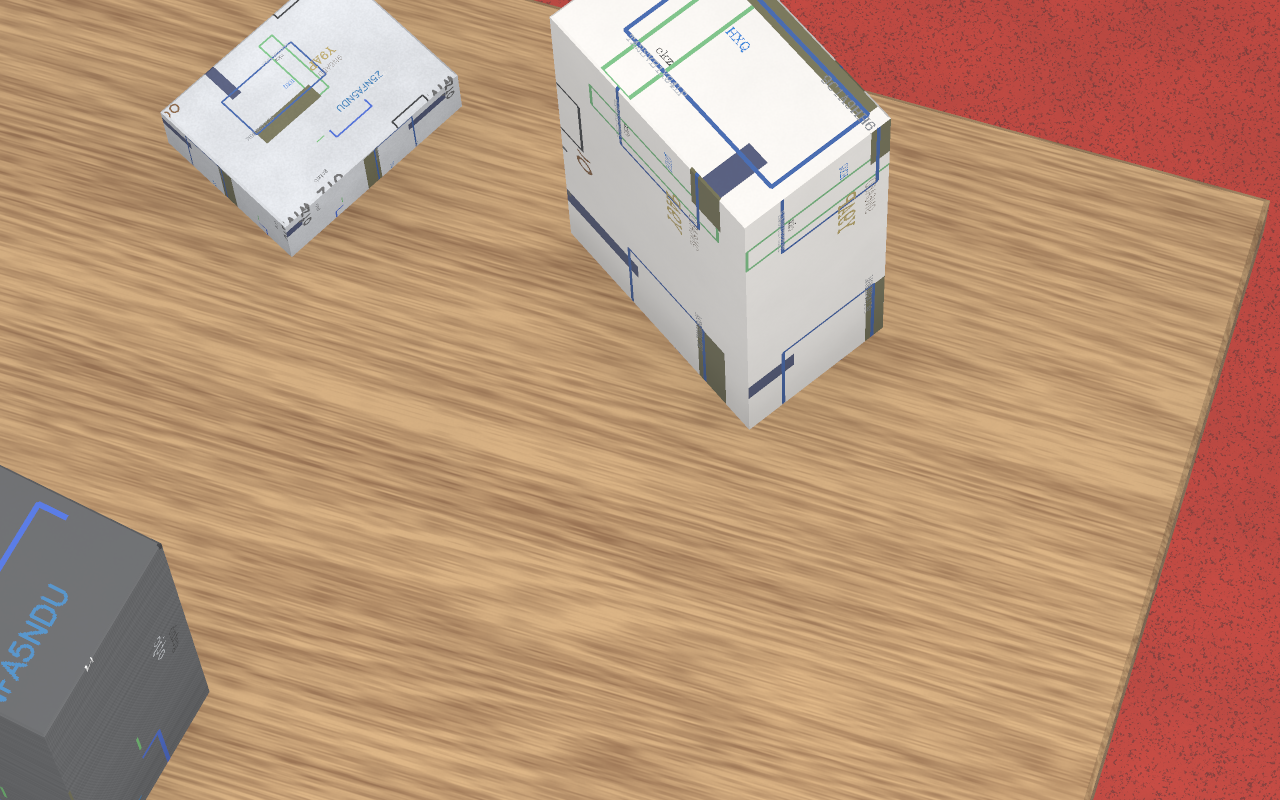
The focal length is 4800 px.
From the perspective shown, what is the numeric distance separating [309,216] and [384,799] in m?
0.217

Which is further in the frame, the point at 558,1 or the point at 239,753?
the point at 558,1

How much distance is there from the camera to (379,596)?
1.679 m

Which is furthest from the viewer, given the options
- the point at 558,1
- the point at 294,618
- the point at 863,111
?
the point at 558,1

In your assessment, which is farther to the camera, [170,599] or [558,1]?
[558,1]

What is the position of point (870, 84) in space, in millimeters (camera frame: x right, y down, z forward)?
(118, -161, 2452)

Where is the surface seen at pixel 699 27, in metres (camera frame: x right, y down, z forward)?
(0.020, -0.122, 1.577)

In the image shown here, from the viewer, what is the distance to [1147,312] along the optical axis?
171.4 cm

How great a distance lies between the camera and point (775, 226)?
1.566 meters

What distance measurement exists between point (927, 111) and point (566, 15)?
213mm

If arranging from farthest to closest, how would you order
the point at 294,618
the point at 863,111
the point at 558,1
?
the point at 558,1 → the point at 294,618 → the point at 863,111

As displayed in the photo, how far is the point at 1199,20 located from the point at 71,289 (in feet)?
2.934

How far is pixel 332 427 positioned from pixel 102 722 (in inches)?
7.18

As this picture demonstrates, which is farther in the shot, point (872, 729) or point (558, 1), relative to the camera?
point (558, 1)

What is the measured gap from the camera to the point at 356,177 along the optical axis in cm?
172.7

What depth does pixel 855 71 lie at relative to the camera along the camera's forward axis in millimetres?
2455

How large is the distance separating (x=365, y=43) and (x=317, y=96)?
2.7 centimetres

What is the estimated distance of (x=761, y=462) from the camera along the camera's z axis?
5.562 feet

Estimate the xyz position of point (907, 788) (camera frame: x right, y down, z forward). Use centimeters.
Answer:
(9.2, 13.3, 164.5)

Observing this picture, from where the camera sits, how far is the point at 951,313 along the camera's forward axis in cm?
171.6

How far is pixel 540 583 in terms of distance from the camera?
1680 mm

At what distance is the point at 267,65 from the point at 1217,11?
0.850 metres

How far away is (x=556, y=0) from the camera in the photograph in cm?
247.7
